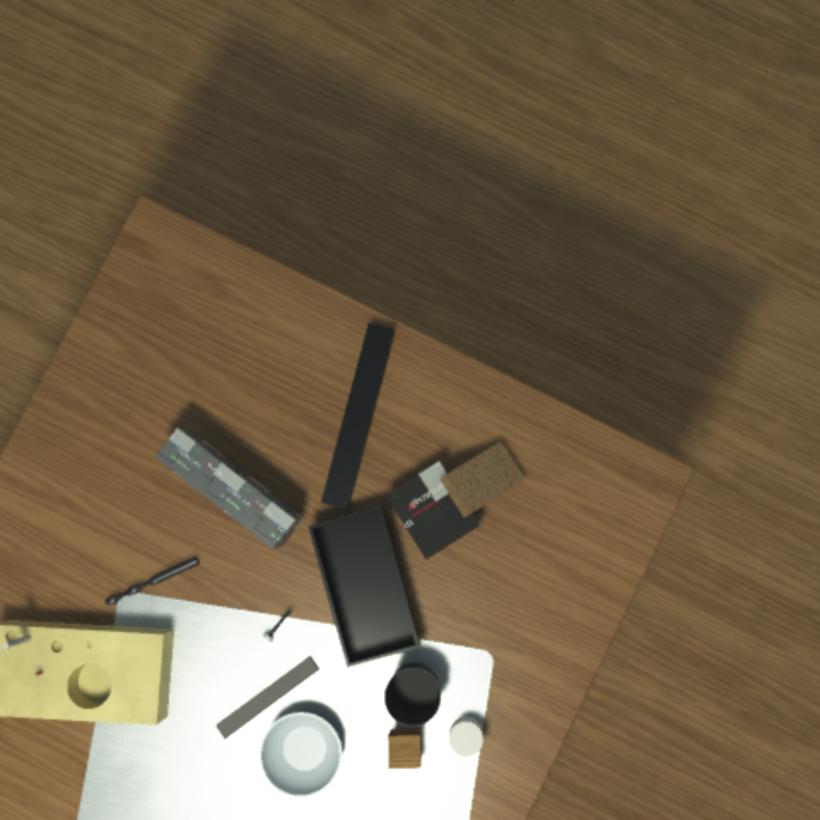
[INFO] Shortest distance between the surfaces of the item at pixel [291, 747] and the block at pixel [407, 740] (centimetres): 5.1
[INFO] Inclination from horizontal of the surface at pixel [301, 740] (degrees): 0
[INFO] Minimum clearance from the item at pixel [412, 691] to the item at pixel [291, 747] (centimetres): 6.5
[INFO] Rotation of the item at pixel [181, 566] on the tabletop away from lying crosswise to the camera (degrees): 25
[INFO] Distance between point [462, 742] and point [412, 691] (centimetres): 8.2
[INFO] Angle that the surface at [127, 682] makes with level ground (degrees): 0
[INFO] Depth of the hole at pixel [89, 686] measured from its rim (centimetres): 3.5
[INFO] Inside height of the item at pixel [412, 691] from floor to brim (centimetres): 5.3
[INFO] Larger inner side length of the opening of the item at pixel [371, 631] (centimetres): 15.8
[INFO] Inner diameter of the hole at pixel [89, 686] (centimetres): 5.0
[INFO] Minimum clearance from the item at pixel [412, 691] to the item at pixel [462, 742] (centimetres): 2.8
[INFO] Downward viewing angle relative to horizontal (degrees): 84
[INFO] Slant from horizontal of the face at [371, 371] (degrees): 1
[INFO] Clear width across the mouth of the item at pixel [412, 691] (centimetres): 6.1
